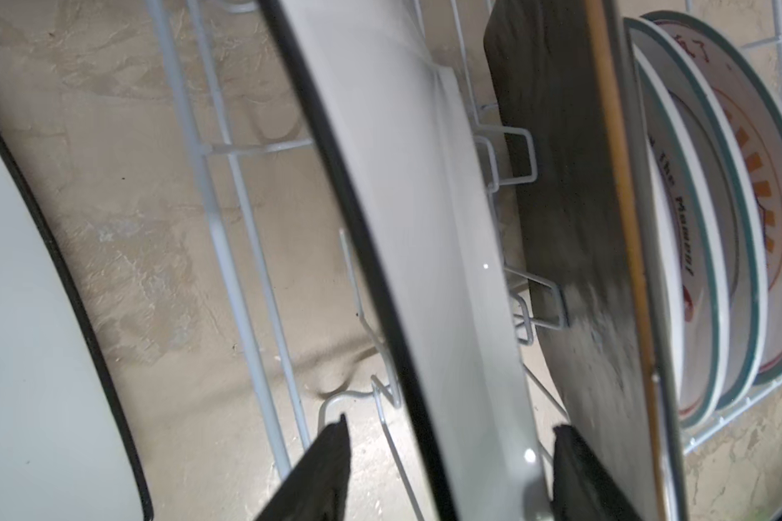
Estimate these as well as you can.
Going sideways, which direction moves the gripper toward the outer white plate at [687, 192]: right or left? right
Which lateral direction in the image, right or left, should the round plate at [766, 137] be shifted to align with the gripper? left
